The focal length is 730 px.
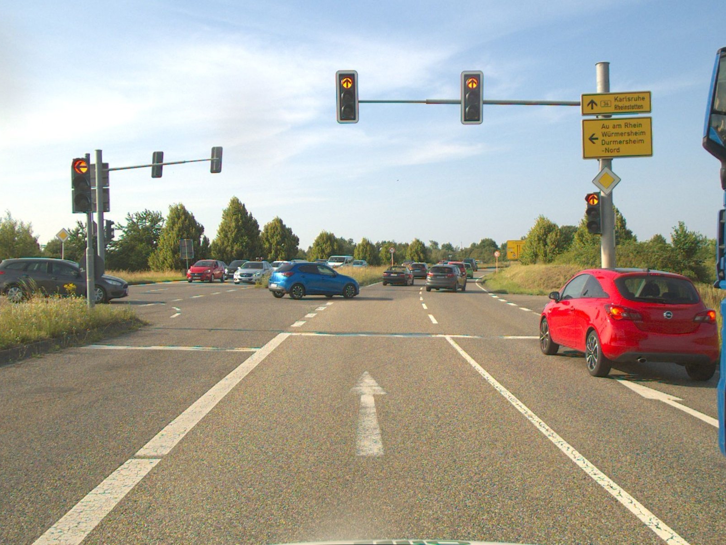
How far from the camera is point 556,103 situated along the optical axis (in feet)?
70.3

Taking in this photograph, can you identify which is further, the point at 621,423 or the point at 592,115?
the point at 592,115

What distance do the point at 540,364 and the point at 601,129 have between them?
38.1 ft

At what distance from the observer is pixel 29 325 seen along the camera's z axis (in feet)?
41.3

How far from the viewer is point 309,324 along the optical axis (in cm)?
1836

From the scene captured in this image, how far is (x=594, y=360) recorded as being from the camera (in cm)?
1037

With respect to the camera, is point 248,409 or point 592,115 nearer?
point 248,409

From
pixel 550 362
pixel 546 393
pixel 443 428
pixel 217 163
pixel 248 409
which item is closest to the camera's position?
pixel 443 428

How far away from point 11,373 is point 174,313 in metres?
11.4

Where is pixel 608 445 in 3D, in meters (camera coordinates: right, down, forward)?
(2.09, 1.40, 6.22)

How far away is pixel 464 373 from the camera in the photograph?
33.9 ft

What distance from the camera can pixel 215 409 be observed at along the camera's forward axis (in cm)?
767

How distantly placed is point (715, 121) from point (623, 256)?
39.9 m

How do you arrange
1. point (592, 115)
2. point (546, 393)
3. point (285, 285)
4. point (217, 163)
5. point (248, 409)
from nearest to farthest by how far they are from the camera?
point (248, 409) < point (546, 393) < point (592, 115) < point (285, 285) < point (217, 163)

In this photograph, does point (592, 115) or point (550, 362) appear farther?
point (592, 115)

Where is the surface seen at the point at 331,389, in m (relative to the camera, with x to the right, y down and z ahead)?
(-0.39, 1.36, 8.94)

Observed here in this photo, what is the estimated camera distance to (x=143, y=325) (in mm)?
17165

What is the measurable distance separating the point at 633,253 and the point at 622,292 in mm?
34376

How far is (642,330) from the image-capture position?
973cm

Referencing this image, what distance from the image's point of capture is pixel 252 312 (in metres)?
22.1

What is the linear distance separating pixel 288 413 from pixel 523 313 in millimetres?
17040

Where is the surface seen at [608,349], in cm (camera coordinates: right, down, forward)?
(333, 99, 989)

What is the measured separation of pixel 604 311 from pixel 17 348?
894cm
